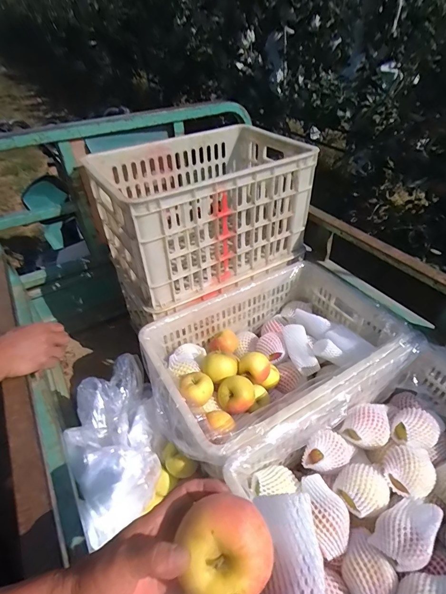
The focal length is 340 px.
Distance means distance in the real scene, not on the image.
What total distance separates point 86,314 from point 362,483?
3.091ft

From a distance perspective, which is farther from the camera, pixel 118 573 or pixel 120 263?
pixel 120 263

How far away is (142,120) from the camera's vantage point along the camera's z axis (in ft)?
2.921

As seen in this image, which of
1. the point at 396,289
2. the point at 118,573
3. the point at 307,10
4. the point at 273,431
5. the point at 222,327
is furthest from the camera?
the point at 307,10

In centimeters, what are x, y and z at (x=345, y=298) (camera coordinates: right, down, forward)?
(32.6, 0.3, 90.4)

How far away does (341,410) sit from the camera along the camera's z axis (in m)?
0.665

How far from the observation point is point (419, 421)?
0.670 meters

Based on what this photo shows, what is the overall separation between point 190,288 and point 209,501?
1.973 feet

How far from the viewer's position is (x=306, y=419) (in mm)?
616

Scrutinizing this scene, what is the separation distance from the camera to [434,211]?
148.0 cm

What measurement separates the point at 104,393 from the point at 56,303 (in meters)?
0.514

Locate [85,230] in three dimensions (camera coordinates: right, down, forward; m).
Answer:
(-0.402, -0.194, 0.993)

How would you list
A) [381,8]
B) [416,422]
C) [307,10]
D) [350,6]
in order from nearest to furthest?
1. [416,422]
2. [381,8]
3. [350,6]
4. [307,10]

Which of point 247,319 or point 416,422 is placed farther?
point 247,319

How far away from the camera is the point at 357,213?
212.7 cm

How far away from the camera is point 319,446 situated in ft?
2.066

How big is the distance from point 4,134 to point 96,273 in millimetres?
435

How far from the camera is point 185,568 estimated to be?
0.815 ft

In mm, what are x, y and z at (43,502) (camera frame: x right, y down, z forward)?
(-217, 249, 412)

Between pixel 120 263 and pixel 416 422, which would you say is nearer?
pixel 416 422

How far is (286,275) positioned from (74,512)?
2.289 feet

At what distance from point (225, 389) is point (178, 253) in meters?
0.314

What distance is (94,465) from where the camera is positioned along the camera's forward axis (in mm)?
613
